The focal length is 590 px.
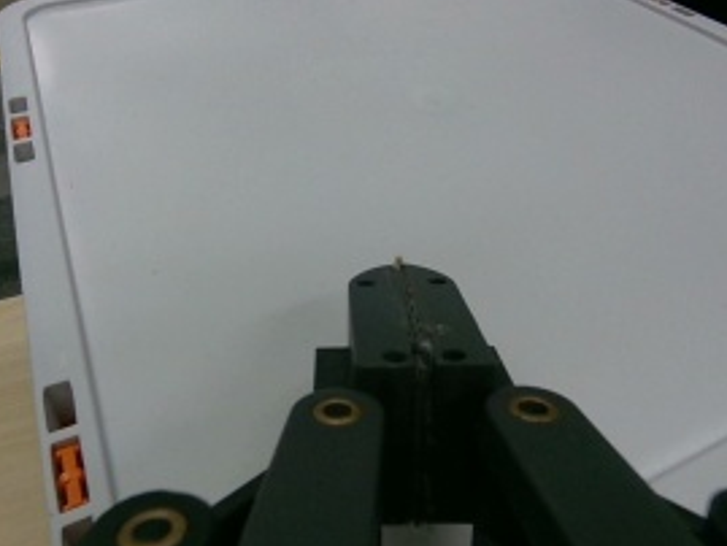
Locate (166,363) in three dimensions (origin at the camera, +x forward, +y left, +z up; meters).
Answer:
(0.097, 0.033, -0.015)

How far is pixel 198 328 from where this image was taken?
0.102 meters

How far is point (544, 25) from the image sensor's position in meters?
0.220

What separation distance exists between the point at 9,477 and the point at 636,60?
31.0 cm

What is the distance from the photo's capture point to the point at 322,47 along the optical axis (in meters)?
0.207

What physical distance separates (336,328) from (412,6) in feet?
0.567

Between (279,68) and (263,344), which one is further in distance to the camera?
(279,68)

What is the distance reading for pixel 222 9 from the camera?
226 millimetres

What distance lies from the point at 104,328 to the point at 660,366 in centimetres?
11.1

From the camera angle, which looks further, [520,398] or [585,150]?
[585,150]

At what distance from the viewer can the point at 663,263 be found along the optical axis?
0.135 meters

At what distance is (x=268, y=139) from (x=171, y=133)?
2.8cm

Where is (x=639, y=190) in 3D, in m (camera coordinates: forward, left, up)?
(0.154, -0.072, 0.021)

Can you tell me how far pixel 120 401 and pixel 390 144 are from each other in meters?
0.104

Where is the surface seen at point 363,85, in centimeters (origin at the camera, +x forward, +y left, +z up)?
(18.9, 0.0, 6.0)

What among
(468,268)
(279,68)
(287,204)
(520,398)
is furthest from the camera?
(279,68)

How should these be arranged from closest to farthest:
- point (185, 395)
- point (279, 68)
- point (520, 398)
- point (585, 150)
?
point (520, 398) < point (185, 395) < point (585, 150) < point (279, 68)

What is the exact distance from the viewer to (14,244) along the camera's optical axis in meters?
1.251

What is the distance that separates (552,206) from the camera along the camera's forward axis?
149mm

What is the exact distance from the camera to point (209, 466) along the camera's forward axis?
0.084 meters

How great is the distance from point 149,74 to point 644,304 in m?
0.162

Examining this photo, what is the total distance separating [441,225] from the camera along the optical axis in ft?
0.445

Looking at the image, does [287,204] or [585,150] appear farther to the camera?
[585,150]
